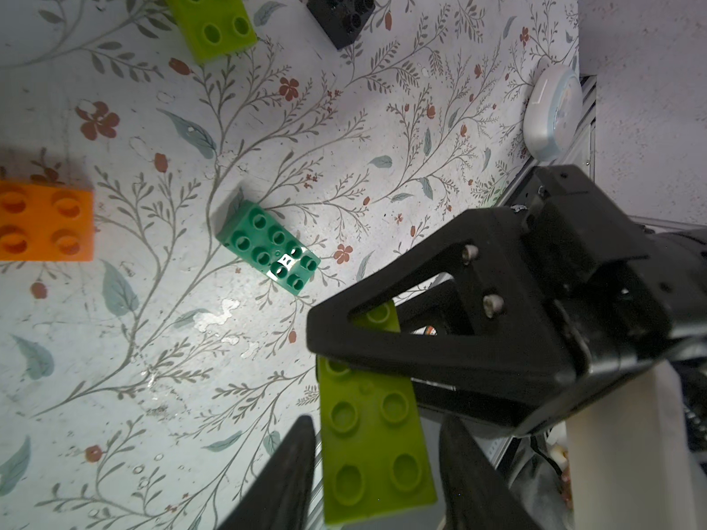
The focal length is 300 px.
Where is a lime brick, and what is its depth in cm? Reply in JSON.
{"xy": [372, 477], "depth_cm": 8.0}
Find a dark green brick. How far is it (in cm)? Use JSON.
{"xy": [267, 248], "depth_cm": 19.9}
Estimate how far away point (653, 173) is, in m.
0.56
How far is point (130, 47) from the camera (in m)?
0.15
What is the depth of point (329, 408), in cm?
9.0
